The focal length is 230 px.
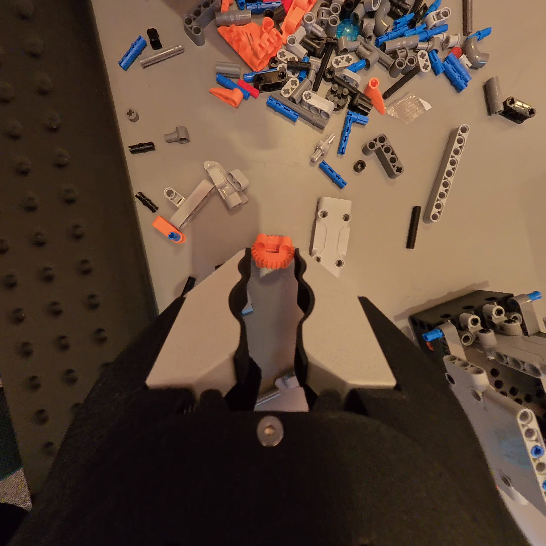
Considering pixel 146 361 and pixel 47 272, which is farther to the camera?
pixel 47 272

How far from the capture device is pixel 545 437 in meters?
0.143

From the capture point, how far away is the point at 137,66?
0.159 m

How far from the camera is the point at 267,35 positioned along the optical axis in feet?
0.489

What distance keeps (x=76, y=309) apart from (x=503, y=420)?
23.6cm

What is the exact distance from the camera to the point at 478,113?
0.169 metres

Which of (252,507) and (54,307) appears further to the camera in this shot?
(54,307)

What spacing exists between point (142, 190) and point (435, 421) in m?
0.193

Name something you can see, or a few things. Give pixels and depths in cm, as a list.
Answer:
- grey table (266, 142): 16.4 cm
- long grey beam (447, 174): 16.6 cm
- small orange gear (272, 251): 15.7 cm

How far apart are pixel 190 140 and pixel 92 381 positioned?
0.562 feet

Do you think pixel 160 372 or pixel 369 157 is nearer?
pixel 160 372

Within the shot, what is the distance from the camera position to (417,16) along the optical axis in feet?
0.517

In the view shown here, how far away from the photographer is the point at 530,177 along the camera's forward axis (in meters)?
0.172

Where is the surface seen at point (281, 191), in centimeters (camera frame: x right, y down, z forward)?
(0.6, -5.9, 16.6)

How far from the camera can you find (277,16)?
15.6 cm

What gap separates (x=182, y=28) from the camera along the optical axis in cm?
15.9

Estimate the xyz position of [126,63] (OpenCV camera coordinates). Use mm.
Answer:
(-99, -142, 155)

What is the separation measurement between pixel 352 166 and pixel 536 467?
18.7cm
